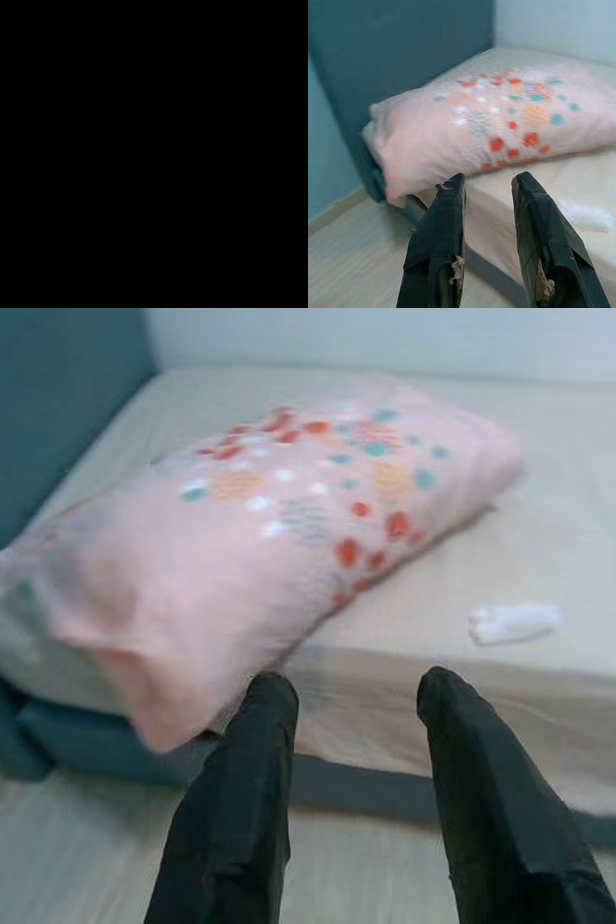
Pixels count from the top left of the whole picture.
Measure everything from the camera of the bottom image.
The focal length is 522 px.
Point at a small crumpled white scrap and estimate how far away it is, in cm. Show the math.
Location: (516, 621)
Edge pixels: (470, 627), (562, 618)
Apparent size = sqrt((562 - 470)^2 + (627 - 618)^2) = 92 px
Real size: about 11.3 cm
Distance = focal length * real size / apparent size = 522 * 11.3 / 92 = 64.1 cm
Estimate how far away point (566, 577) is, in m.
0.667
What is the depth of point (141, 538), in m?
0.523
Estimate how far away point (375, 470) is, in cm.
59.7
